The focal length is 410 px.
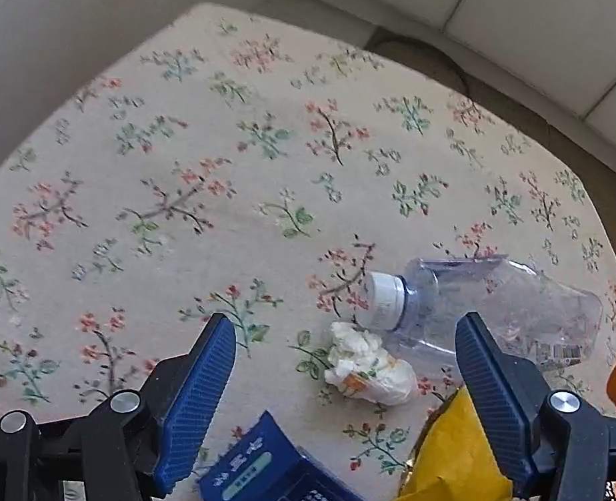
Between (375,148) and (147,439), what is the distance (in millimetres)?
267

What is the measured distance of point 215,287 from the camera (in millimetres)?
233

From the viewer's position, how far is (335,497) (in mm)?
148

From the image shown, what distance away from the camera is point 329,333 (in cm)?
23.8

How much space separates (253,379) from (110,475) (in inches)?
6.29

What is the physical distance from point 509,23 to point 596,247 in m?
0.605

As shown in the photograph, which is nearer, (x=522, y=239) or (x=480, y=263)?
(x=480, y=263)

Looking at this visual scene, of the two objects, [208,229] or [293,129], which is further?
[293,129]

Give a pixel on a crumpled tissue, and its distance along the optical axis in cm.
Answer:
(369, 364), 20.7 cm

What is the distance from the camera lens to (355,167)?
0.287 metres

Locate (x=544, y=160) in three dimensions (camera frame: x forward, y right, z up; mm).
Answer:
(362, 239, 89)

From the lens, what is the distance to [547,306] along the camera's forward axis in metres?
0.241

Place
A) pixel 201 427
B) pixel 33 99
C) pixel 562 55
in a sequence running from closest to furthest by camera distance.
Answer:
pixel 201 427, pixel 33 99, pixel 562 55

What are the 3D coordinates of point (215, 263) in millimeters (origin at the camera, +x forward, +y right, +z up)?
(240, -55, -8)

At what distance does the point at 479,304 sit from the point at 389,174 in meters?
0.115

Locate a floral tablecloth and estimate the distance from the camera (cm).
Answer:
(149, 184), 25.1 cm

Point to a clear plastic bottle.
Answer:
(482, 304)

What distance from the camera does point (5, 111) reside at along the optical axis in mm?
336

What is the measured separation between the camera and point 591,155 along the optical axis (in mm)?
856

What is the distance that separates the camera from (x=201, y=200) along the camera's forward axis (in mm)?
254
